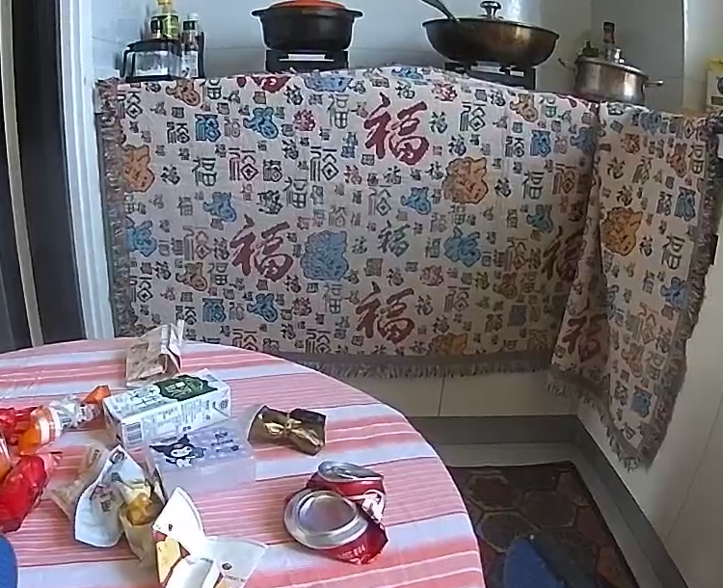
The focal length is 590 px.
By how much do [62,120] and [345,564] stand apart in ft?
2.85

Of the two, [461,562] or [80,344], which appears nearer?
[461,562]

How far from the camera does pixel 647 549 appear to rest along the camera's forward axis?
96.5 centimetres

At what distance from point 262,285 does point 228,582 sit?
2.608ft

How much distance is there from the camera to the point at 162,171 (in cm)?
101.6

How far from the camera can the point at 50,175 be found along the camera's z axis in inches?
36.64

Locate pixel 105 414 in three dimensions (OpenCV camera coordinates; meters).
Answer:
(-0.238, 0.111, 0.506)

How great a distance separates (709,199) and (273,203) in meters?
0.76

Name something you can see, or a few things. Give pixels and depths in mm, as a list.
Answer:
- torn wrapper (202, 569): 362 mm
- crushed red can (334, 515): 411 mm
- white-green carton (168, 410): 505 mm
- crushed orange soda bottle (41, 428): 464 mm
- gold wrapper (288, 429): 526 mm

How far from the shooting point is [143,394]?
522 millimetres

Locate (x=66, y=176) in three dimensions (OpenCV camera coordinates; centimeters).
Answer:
(-51.0, -21.8, 93.5)

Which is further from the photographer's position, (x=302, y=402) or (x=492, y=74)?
(x=492, y=74)

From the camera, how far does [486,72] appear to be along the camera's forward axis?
1.28 metres

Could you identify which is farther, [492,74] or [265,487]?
[492,74]

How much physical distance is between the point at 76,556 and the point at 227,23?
1.42 m

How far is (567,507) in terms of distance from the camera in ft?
3.75

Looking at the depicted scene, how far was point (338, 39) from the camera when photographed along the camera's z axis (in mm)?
1229

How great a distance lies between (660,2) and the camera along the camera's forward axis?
3.893 ft
